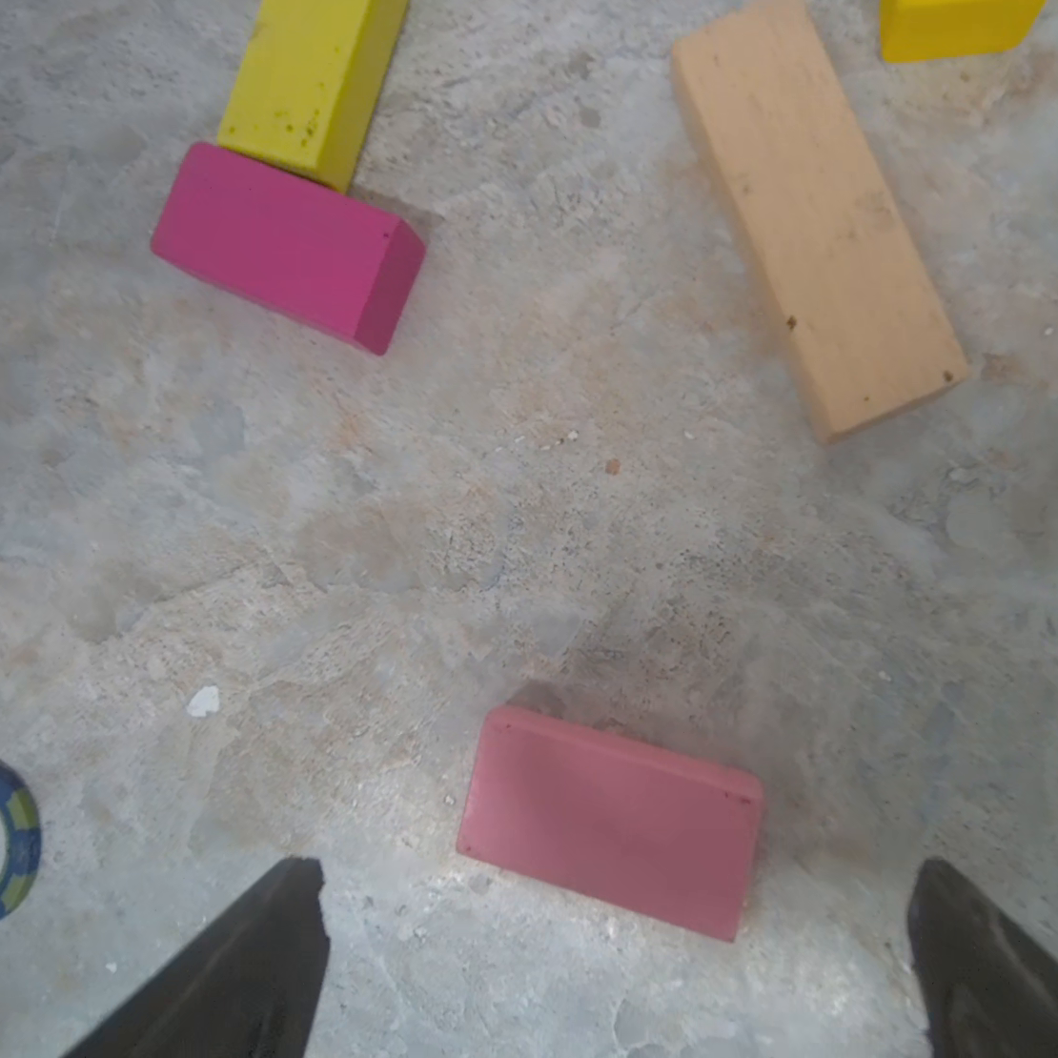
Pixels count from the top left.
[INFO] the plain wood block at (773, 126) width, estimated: 32 mm
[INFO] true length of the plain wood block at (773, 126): 91 mm
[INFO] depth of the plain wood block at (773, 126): 140 mm
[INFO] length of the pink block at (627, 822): 60 mm
